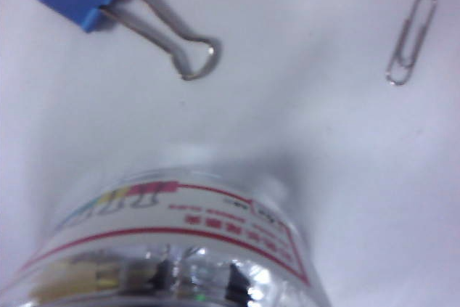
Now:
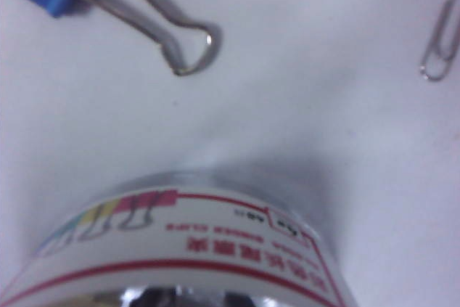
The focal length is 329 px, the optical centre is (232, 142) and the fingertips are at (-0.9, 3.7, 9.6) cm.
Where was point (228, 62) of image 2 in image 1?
[226, 70]
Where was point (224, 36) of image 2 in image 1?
[224, 48]
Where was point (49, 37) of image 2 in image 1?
[81, 49]
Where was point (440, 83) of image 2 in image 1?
[403, 86]
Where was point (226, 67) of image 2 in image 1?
[225, 74]
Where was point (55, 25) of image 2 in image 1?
[86, 38]
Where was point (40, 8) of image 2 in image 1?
[76, 26]
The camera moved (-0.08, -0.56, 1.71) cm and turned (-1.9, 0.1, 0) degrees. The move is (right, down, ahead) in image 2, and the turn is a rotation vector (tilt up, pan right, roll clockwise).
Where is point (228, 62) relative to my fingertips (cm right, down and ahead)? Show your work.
Same point in image 1: (226, 70)
Lens distortion: small
Corrected for the turn = (226, 70) rotated by (1.9, -0.1, 0) degrees = (225, 58)
Disparity in y = 58 - 62 = -4 px, too small to triangulate
Depth by eye: about 8.5 cm
Right of the camera = (x - centre x) * depth / focal length = (228 - 232) * 8.5 / 329 = -0.1 cm
Down from the camera = (y - centre y) * depth / focal length = (62 - 142) * 8.5 / 329 = -2.1 cm
From the fingertips = (right, down, depth) - fingertips = (-0.1, -2.1, 8.5) - (-0.9, 3.7, 9.6) = (0.8, -5.8, -1.1) cm
If I closed now, would that point be between the fingertips? no
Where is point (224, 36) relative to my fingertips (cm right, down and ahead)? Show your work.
Same point in image 1: (224, 48)
Lens distortion: small
Corrected for the turn = (224, 48) rotated by (1.9, -0.1, 0) degrees = (223, 36)
Disparity in x = 223 - 224 = -1 px, too small to triangulate
Depth by eye: about 8.3 cm
Right of the camera = (x - centre x) * depth / focal length = (224 - 232) * 8.3 / 329 = -0.2 cm
Down from the camera = (y - centre y) * depth / focal length = (36 - 142) * 8.3 / 329 = -2.7 cm
From the fingertips = (right, down, depth) - fingertips = (-0.2, -2.7, 8.3) - (-0.9, 3.7, 9.6) = (0.7, -6.4, -1.3) cm
If I closed now, would that point be between the fingertips? no
